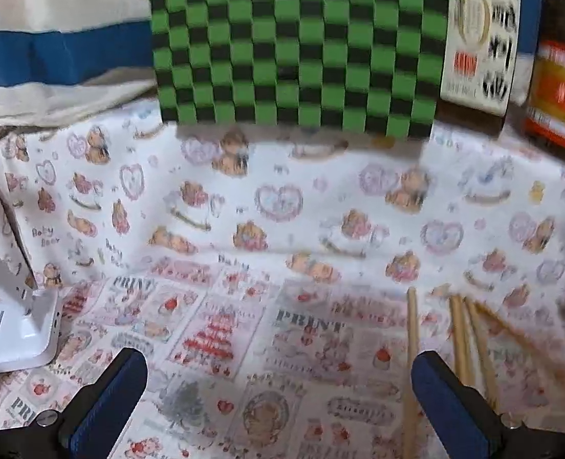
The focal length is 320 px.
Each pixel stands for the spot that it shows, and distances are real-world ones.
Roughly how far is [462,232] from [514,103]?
14.0cm

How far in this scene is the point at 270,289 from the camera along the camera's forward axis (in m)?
0.265

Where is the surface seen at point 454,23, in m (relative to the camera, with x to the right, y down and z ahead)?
(0.120, -0.149, 0.163)

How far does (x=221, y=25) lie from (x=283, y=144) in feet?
0.300

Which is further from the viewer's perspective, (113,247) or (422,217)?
(113,247)

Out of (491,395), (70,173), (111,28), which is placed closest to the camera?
(491,395)

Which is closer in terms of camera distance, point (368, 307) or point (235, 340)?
point (235, 340)

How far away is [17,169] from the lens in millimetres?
266

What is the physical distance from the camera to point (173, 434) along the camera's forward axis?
153 mm

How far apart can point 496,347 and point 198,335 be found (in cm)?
24.7

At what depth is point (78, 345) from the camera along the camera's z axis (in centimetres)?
20.8

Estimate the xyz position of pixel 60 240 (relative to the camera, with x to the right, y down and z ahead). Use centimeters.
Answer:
(-27.6, 0.7, 32.1)

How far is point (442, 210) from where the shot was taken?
0.706ft

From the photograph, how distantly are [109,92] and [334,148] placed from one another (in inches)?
8.72

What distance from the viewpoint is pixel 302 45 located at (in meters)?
0.153

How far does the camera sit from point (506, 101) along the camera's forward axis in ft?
0.597

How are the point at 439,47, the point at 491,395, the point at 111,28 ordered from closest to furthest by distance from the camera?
1. the point at 439,47
2. the point at 491,395
3. the point at 111,28

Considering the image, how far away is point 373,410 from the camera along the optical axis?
0.563ft

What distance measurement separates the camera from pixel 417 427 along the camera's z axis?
158 mm

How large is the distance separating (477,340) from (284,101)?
23.3cm

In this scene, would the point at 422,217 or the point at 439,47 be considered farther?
the point at 422,217

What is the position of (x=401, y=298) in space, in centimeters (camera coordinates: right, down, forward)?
(10.6, 5.9, 25.9)

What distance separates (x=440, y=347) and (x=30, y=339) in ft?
1.092
